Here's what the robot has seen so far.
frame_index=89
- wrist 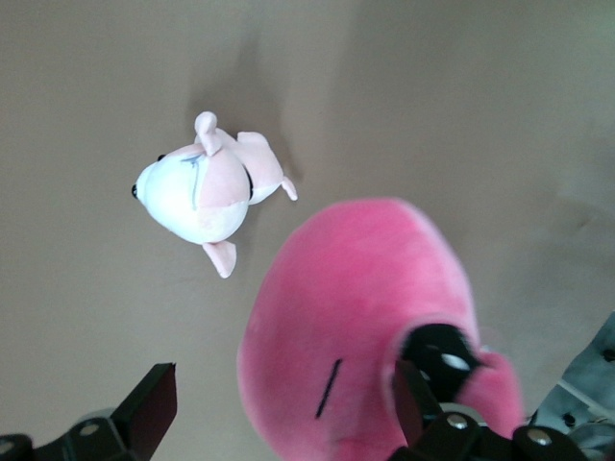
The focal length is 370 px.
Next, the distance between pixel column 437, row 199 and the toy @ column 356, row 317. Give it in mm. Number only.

449

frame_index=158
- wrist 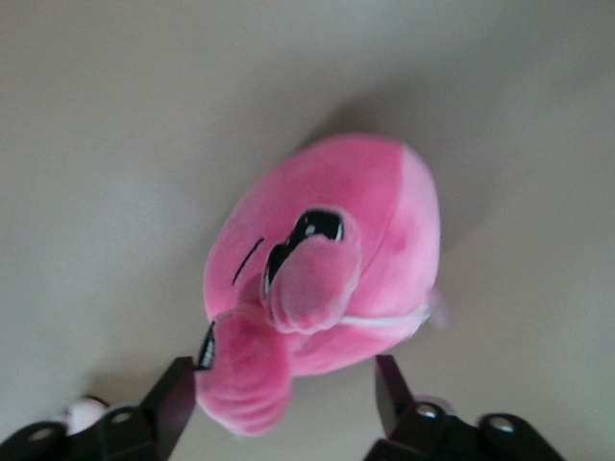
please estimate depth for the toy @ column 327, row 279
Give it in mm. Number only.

176

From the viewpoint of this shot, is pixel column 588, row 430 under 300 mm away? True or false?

false

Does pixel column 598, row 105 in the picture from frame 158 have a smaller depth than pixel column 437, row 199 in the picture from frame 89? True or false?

true

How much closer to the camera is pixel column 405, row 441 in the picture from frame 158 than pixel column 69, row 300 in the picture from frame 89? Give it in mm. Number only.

481

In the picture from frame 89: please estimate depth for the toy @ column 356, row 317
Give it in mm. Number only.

159

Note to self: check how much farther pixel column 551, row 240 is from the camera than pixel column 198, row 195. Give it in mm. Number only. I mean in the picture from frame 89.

261

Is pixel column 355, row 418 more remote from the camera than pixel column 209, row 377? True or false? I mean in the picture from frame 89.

false

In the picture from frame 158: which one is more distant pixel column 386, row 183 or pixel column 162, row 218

pixel column 162, row 218

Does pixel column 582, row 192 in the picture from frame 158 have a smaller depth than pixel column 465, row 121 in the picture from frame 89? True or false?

true

